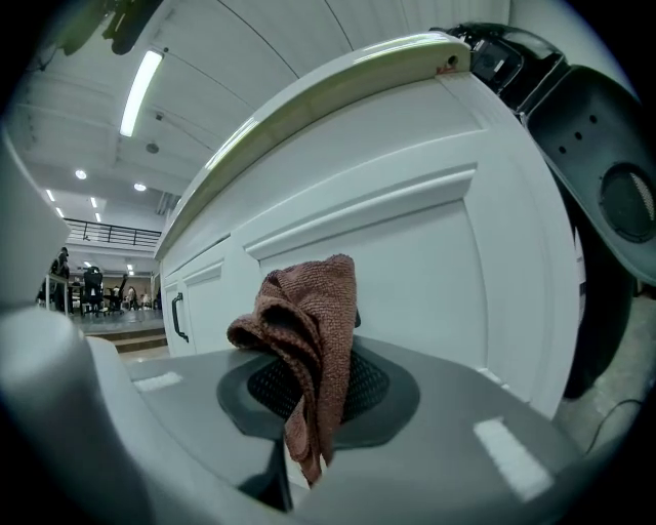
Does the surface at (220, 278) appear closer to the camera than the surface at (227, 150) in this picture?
no
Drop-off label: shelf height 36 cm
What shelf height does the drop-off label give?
The label gives a shelf height of 36 cm.
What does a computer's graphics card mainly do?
It mainly processes and renders images for display on a screen.
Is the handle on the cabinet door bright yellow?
No, the handle on the cabinet door is black.
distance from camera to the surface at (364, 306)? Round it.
5 in
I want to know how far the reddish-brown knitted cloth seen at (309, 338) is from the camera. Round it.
3 in
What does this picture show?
It shows a wide-angle view of a brown cloth in your gripper, close to a white cabinet in a large, bright room.
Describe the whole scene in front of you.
A reddish-brown cloth is held up in front of a white cabinet with panelled doors and a dark handle. Black and grey equipment stands to the right of the cabinet. Behind it on the left is a large indoor space with a white ceiling, bright lights, a railing and some people or chairs in the distance.
